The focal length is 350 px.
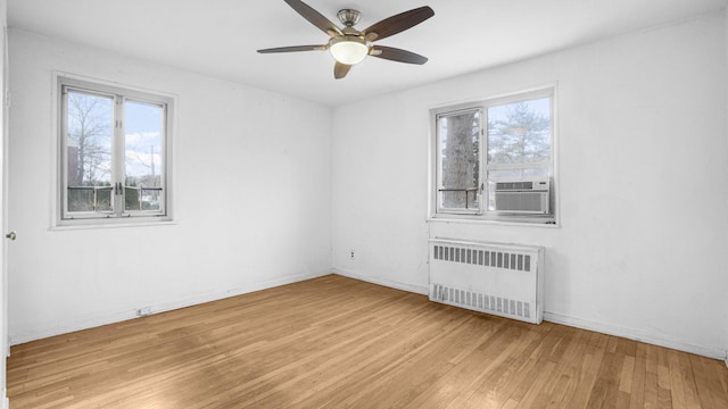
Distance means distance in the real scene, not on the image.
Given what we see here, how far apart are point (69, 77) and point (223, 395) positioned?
3.24 m

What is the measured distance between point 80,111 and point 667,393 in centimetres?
535

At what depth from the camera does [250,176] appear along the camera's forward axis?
465cm

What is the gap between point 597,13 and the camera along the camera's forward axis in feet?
9.08

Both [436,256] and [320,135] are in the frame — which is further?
[320,135]

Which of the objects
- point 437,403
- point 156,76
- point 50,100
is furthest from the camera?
point 156,76

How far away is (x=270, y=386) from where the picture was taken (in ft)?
7.73

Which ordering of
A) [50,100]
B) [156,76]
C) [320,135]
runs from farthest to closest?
[320,135]
[156,76]
[50,100]

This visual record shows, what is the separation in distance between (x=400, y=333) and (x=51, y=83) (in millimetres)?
3929

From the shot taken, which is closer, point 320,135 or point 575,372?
point 575,372

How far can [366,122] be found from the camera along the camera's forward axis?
5.21 metres

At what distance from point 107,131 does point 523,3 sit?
401cm

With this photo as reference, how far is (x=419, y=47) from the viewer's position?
3377 mm

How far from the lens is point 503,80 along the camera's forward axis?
388 centimetres

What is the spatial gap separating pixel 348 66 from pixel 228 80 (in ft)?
6.59

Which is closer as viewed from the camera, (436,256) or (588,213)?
(588,213)

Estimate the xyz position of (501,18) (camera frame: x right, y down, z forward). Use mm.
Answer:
(1104, -1498, 2844)

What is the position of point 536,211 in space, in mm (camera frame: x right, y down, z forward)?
(1771, 76, 3629)

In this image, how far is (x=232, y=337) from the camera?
3.15m

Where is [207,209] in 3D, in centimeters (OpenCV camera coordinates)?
(-188, 6, 425)

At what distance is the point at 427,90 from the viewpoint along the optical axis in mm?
4531

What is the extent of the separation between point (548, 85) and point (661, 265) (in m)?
1.93

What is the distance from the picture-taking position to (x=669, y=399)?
2.25 m
